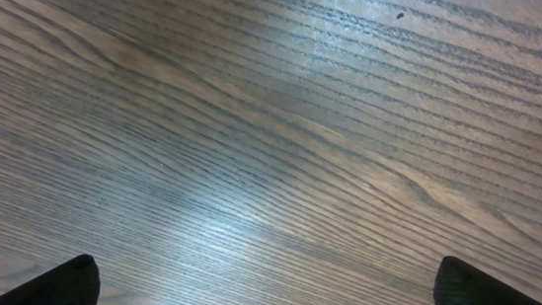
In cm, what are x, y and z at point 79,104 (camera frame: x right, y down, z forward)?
(-10.1, -2.5, 16.5)

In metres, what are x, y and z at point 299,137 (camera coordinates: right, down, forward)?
(0.016, -0.008, 0.180)

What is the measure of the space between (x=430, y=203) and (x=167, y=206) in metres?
0.164

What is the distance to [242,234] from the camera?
20.4cm

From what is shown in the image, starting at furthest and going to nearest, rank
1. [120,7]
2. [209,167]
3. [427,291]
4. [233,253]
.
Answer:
[233,253], [209,167], [120,7], [427,291]

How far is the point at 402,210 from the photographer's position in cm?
20.4

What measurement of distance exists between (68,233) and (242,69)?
5.93 inches

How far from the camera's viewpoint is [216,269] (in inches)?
8.47

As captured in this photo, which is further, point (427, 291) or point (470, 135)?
point (470, 135)

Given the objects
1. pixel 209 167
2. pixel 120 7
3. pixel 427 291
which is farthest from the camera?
pixel 209 167

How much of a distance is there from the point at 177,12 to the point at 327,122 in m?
0.094

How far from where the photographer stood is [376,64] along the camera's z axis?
0.547ft

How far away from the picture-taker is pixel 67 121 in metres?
0.169

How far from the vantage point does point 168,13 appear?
0.151 meters

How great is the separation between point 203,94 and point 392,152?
111mm

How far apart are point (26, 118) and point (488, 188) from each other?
0.271 meters

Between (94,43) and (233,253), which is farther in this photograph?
(233,253)

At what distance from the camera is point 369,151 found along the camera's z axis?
0.186 meters

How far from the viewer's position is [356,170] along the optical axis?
0.191 metres

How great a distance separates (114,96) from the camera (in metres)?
0.165

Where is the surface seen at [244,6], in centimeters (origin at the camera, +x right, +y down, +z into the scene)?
(-1.3, -6.9, 15.2)

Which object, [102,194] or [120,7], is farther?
[102,194]

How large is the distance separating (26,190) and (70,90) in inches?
2.83
